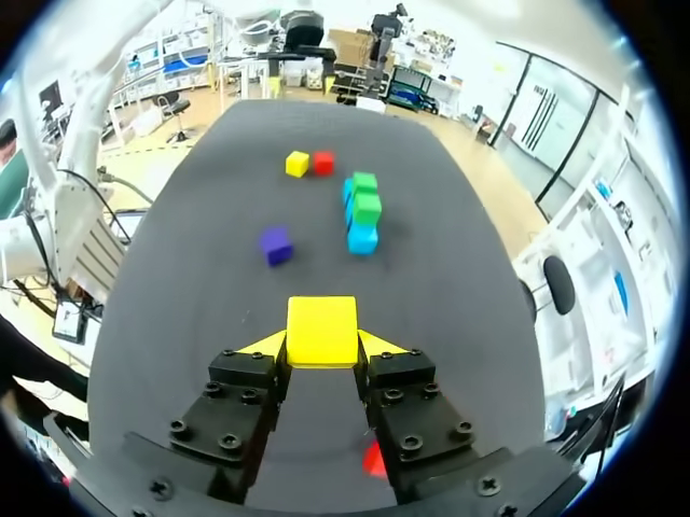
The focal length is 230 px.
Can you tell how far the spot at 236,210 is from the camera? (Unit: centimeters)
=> I'd estimate 31.5cm.
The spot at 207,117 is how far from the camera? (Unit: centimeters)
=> 209.7cm.
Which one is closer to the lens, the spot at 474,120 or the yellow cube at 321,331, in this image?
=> The closer one is the yellow cube at 321,331.
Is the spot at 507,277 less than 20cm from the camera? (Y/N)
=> N
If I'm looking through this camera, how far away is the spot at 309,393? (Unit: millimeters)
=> Looks like 195mm.
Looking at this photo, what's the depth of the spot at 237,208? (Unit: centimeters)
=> That's 31.8cm.
